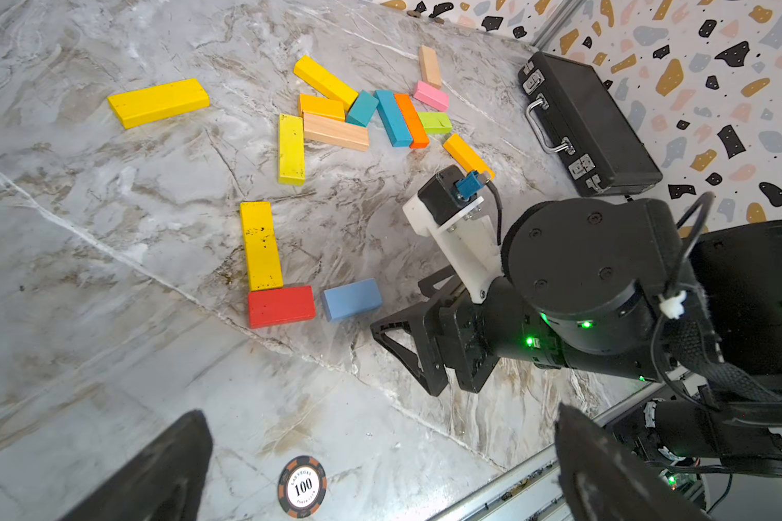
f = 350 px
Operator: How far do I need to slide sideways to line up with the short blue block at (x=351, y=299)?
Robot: Left by 3.0 cm.
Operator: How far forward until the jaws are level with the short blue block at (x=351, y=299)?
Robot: 22.9 cm.
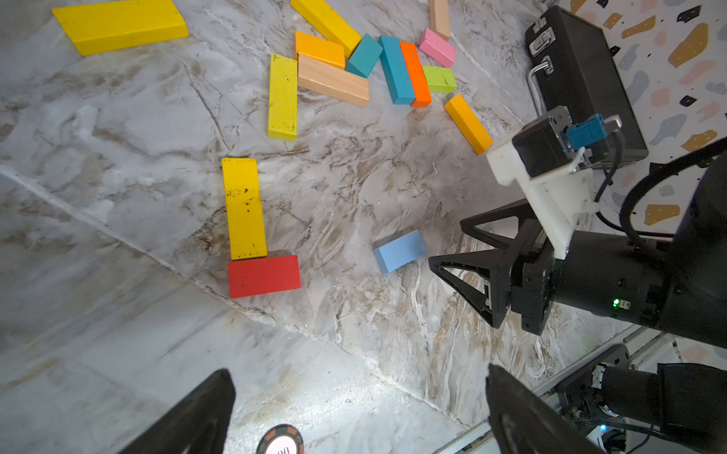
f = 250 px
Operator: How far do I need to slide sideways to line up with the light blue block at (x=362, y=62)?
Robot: Right by 0.5 cm.
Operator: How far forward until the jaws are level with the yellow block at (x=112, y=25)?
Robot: 21.5 cm.
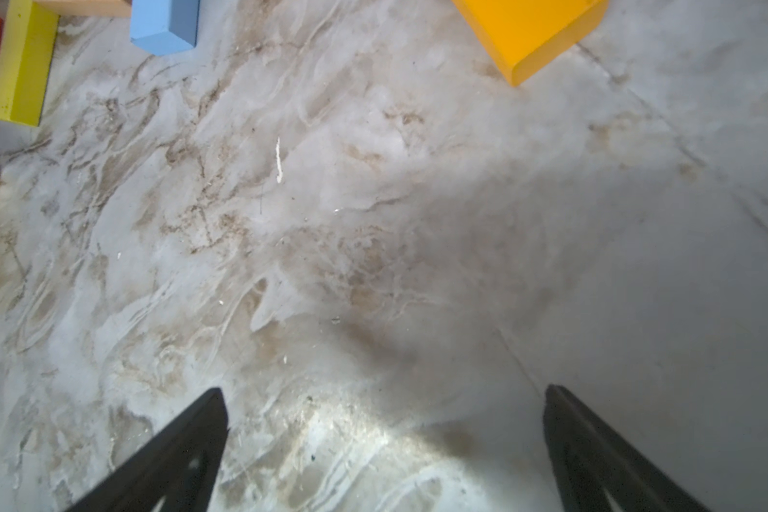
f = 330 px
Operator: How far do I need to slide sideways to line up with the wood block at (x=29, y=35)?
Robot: Left by 22.3 cm.
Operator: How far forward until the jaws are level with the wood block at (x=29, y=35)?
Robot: 16.3 cm.
